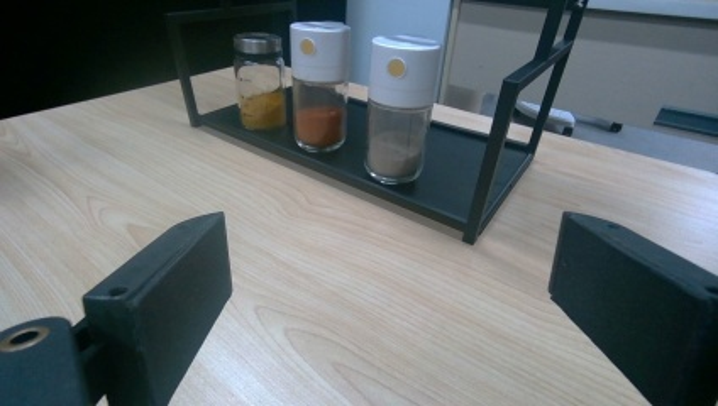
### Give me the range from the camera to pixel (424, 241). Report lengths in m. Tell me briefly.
Pixel (424, 241) sits about 0.327 m away.

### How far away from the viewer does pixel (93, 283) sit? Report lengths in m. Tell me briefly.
Roughly 0.275 m from the viewpoint.

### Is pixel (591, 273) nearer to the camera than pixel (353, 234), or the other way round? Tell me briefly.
That's pixel (591, 273).

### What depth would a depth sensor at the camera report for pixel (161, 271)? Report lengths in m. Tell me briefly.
Roughly 0.066 m from the viewpoint.

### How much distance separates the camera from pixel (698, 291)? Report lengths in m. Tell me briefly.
The depth is 0.060 m.

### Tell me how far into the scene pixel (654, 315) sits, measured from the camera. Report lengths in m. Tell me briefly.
Around 0.067 m.

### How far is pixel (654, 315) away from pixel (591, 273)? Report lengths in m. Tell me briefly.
0.016 m or so.

